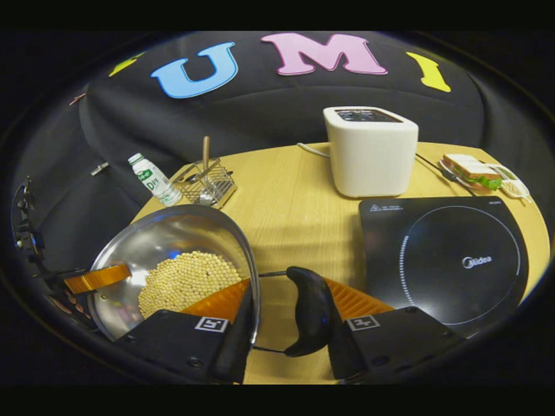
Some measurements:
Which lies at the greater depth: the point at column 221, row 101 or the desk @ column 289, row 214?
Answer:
the point at column 221, row 101
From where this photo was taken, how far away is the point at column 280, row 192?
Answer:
approx. 35.1 centimetres
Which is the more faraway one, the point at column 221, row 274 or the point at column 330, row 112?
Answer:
the point at column 330, row 112
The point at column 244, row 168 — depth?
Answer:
approx. 47.1 centimetres
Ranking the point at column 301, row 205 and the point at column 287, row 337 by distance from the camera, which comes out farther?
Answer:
the point at column 301, row 205
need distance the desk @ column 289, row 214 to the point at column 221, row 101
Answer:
approx. 54.9 centimetres
